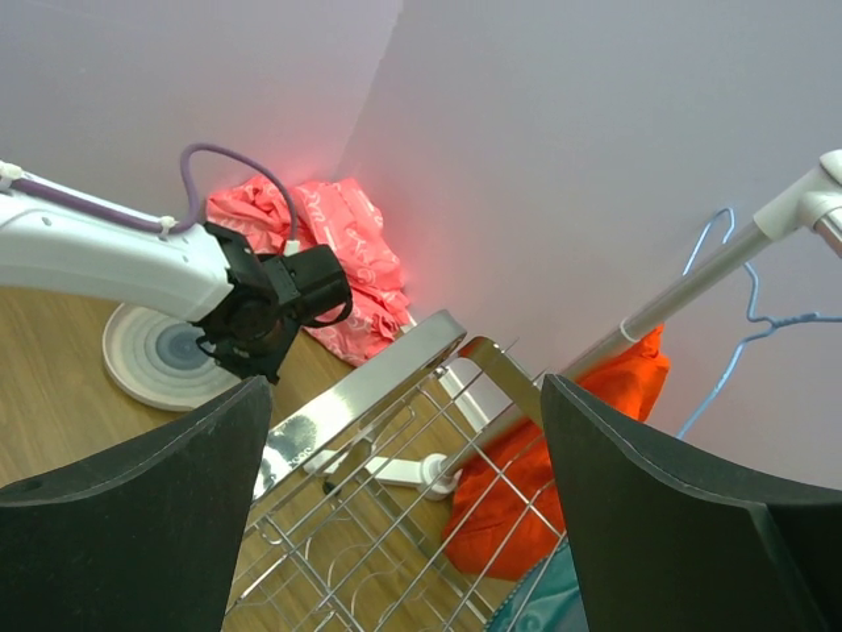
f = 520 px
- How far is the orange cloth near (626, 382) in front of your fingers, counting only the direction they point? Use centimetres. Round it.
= 18
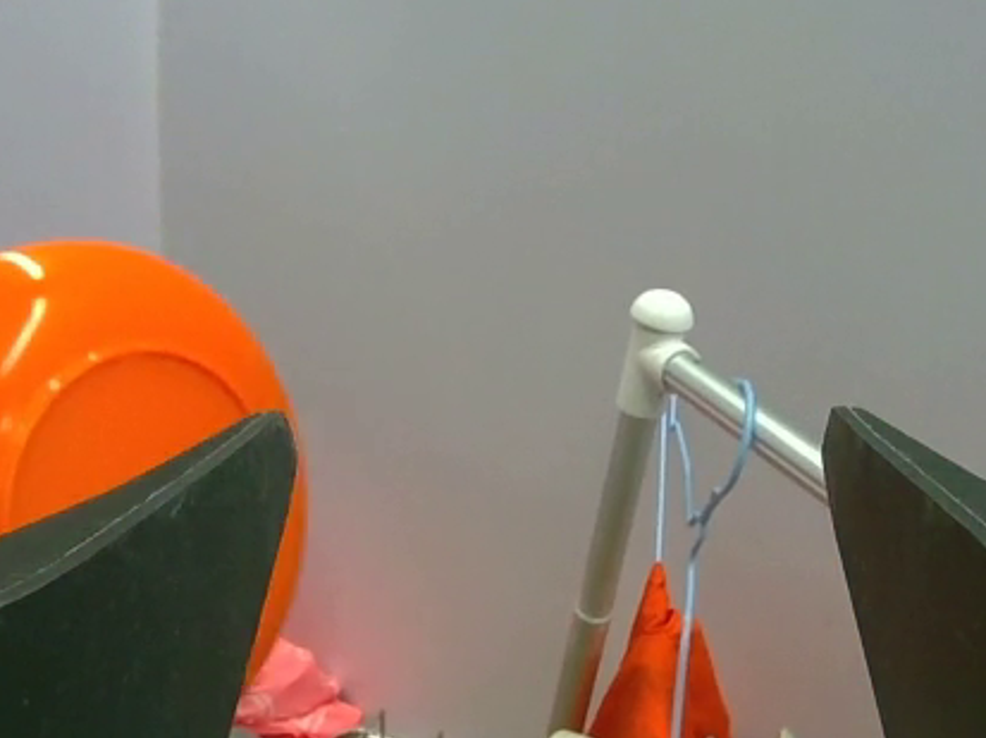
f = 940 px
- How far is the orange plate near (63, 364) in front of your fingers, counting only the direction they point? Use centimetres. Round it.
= 6
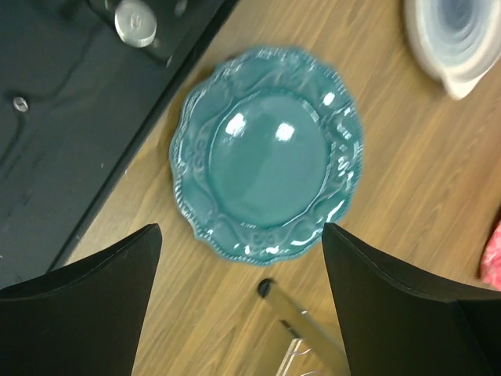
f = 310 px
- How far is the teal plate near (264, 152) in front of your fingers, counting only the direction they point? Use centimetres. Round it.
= 14
